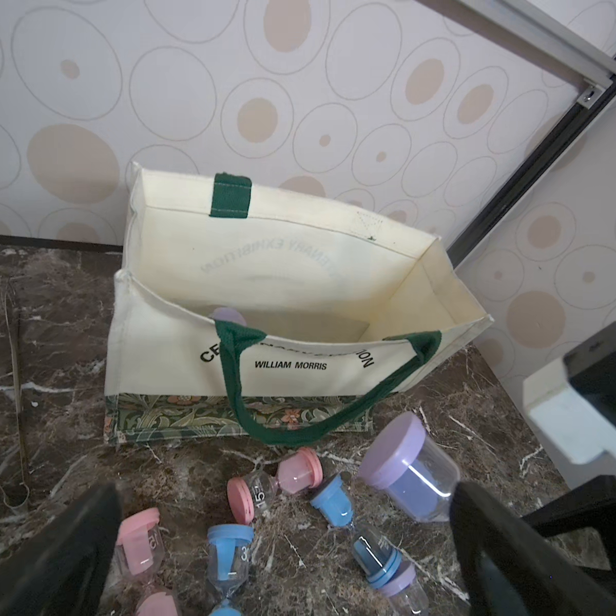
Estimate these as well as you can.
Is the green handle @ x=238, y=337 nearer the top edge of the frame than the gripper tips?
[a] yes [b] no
a
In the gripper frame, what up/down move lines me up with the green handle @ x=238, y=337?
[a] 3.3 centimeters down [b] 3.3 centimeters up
a
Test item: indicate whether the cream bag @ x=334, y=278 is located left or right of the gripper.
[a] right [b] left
a
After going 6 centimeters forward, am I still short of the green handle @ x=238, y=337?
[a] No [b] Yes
b
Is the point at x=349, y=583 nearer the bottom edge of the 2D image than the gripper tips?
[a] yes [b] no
a
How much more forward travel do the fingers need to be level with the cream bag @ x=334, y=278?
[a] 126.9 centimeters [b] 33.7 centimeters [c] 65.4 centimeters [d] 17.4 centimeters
b
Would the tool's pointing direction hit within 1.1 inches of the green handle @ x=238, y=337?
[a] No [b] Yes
a
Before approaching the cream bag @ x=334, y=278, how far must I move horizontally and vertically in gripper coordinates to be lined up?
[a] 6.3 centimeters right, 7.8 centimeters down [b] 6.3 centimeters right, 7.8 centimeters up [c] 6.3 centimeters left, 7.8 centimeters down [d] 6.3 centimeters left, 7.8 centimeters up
a
